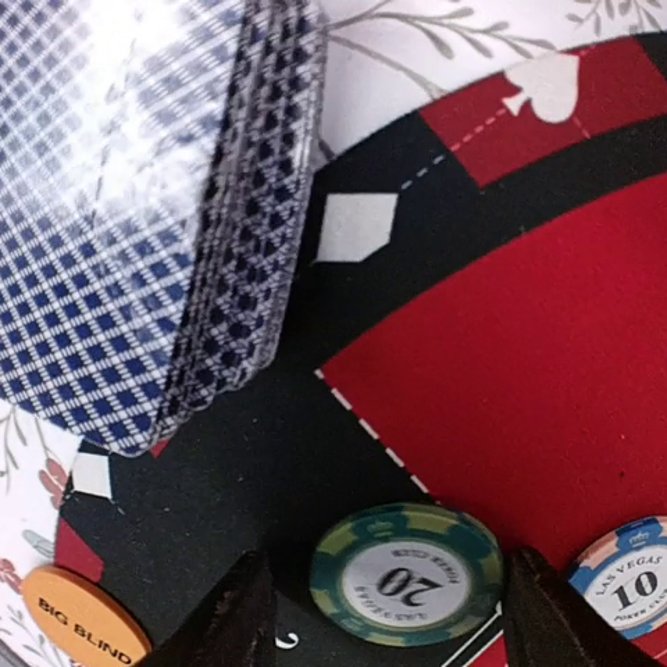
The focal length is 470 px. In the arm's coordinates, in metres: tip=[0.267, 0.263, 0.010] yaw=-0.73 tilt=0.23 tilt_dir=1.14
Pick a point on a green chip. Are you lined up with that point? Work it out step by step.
Green chip: pixel (407, 573)
Spot straight below the gripper: (388, 572)
Gap right in the image ≈ 0.004 m
Gap up in the image ≈ 0.005 m
Image right, in the arm's axes = (cos(yaw), sin(yaw)) = (cos(-0.73), sin(-0.73)) = (0.745, -0.667)
Image up, in the arm's axes = (-sin(yaw), cos(yaw)) = (0.667, 0.745)
Move = gap right × image right + gap up × image up = 0.004 × (0.745, -0.667) + 0.005 × (0.667, 0.745) = (0.006, 0.001) m
Goal = tip + move = (0.267, 0.263) + (0.006, 0.001) = (0.273, 0.264) m
Distance to move = √(0.006² + 0.001²) = 0.006 m
Lined up (within 0.02 m)? 0.006 < 0.02, so yes
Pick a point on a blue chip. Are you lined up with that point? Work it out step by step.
Blue chip: pixel (642, 567)
Spot straight below the gripper: (388, 572)
Gap right in the image ≈ 0.058 m
Gap up in the image ≈ -0.002 m
Image right, in the arm's axes = (cos(yaw), sin(yaw)) = (cos(-0.73), sin(-0.73)) = (0.745, -0.667)
Image up, in the arm's axes = (-sin(yaw), cos(yaw)) = (0.667, 0.745)
Move = gap right × image right + gap up × image up = 0.058 × (0.745, -0.667) + (-0.002) × (0.667, 0.745) = (0.042, -0.040) m
Goal = tip + move = (0.267, 0.263) + (0.042, -0.040) = (0.309, 0.223) m
Distance to move = √(0.042² + (-0.040)²) = 0.058 m
Lined up (within 0.02 m)? 0.058 ≥ 0.02, so no
